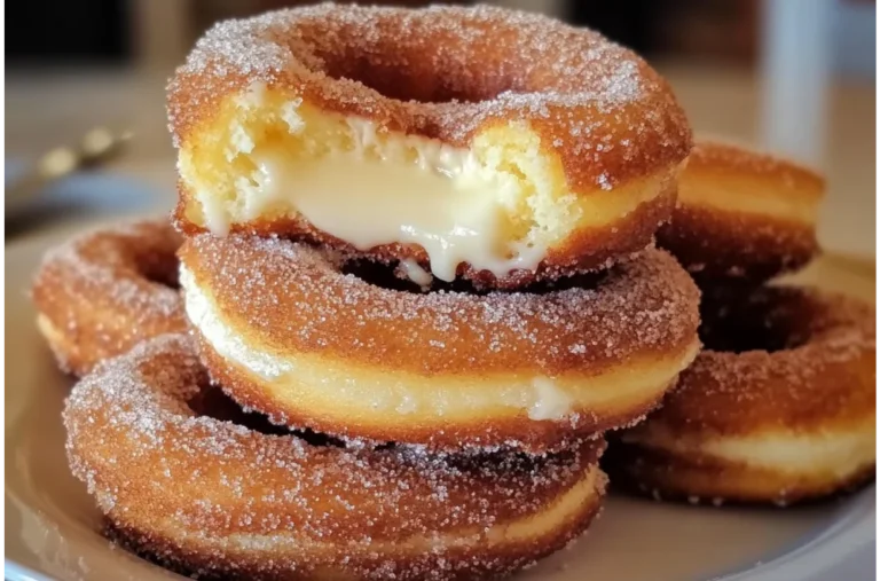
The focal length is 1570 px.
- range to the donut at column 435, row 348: 26.8 cm
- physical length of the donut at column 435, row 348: 8.6 cm
